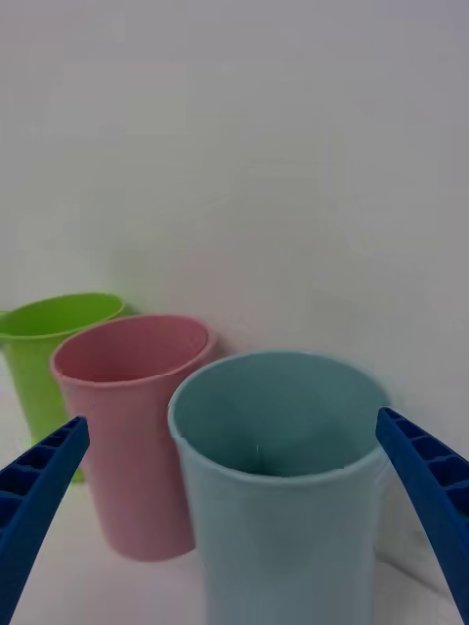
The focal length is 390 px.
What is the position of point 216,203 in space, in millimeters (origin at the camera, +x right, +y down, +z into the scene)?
(-15, -116, 397)

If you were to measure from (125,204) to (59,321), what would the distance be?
202mm

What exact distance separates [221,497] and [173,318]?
0.841ft

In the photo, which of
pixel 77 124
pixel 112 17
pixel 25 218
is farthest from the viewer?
pixel 25 218

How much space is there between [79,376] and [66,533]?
0.633 ft

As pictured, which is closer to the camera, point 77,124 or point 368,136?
point 368,136

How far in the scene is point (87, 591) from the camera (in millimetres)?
378

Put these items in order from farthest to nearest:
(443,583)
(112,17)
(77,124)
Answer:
1. (77,124)
2. (112,17)
3. (443,583)

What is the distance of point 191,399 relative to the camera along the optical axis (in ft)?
1.040

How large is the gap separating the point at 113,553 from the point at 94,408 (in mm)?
199

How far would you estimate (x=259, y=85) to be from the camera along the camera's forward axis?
32.6 cm

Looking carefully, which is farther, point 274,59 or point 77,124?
point 77,124

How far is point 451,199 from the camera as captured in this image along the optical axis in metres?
0.260

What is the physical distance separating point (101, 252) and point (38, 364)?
0.198 m

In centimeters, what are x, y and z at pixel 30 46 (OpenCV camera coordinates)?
(-27.1, -36.6, 51.6)

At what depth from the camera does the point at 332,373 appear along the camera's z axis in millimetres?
334

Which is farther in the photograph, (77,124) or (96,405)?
(77,124)

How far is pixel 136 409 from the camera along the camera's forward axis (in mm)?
330

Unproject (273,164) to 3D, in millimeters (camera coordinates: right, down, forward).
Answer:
(38, -135, 341)

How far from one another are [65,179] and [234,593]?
55.5 cm

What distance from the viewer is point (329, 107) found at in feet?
0.967

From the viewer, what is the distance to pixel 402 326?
0.311 meters

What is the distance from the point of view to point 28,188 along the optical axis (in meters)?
0.651
